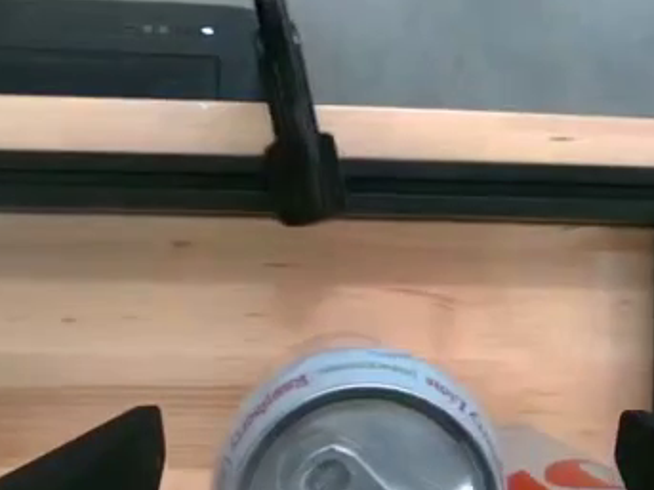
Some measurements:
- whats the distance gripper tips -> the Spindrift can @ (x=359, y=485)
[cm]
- approximately 1.5 centimetres
